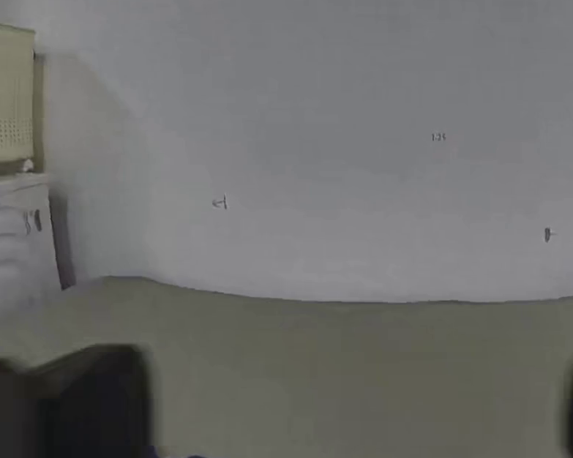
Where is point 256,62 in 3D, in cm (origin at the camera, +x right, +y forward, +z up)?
(-9.8, 113.6, 47.5)

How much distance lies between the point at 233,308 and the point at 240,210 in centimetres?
29.0

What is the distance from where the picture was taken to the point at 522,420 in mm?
578

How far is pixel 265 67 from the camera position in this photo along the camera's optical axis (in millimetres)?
1133

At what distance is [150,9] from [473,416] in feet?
4.579

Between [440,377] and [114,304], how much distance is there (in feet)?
2.925

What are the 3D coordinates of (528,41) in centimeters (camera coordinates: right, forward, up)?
(66.6, 93.3, 51.6)

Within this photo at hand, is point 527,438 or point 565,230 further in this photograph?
point 565,230

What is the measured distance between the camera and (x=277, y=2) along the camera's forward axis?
1.081 meters

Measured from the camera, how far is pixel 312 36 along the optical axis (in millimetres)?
1080

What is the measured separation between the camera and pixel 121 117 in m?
1.285

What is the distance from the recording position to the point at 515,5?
91.7 cm

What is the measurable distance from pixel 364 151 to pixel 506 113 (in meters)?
0.416

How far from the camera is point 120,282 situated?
1334mm

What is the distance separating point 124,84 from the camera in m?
1.260

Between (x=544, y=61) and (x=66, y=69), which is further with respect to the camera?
(x=66, y=69)

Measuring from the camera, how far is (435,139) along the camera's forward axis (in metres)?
1.061

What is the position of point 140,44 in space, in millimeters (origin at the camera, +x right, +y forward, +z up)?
(-494, 1216, 574)

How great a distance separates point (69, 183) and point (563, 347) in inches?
62.59

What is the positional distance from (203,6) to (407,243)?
941 mm

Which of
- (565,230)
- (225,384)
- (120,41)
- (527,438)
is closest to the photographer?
(527,438)

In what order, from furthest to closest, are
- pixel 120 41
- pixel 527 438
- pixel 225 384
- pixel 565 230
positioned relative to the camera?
pixel 120 41
pixel 565 230
pixel 225 384
pixel 527 438

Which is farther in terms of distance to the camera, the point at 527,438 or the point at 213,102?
the point at 213,102
